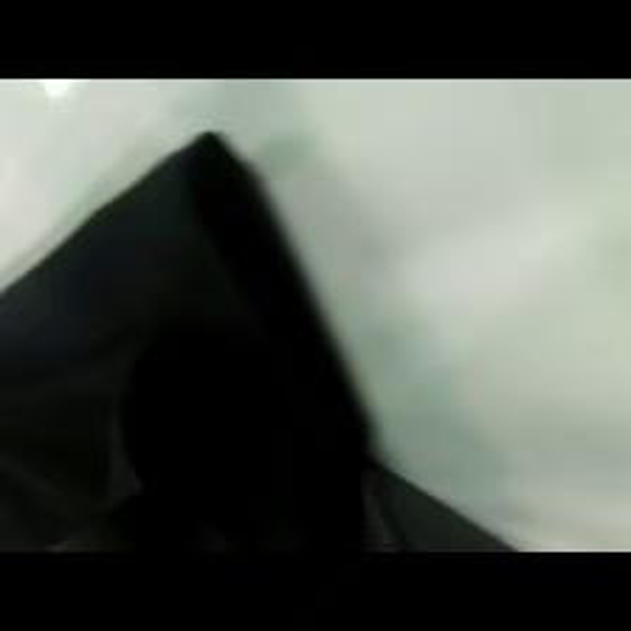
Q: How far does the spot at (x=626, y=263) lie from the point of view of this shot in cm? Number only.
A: 11.8
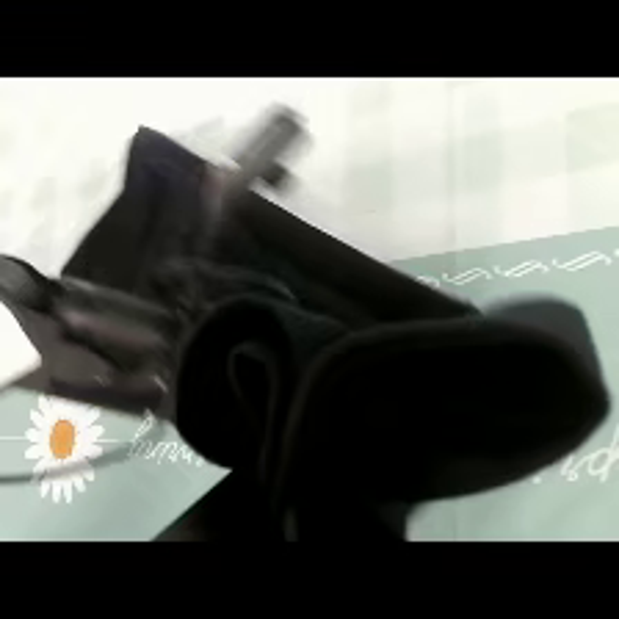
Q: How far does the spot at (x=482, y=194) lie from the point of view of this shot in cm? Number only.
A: 42.7
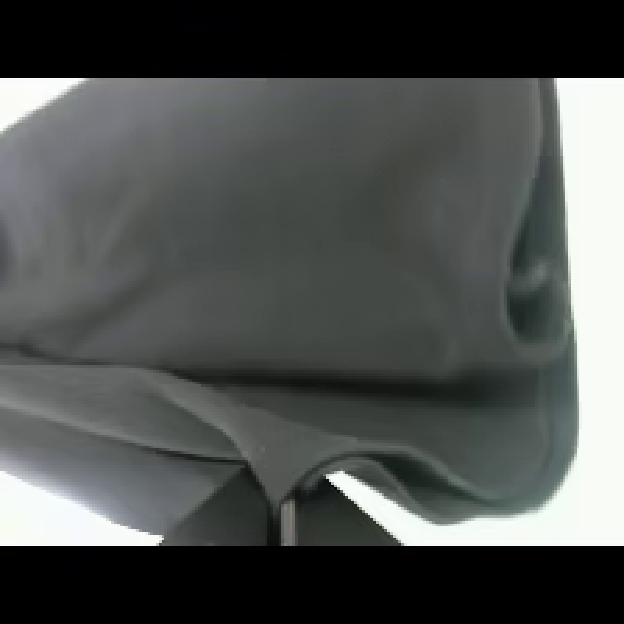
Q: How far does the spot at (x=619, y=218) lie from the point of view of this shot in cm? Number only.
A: 19.1
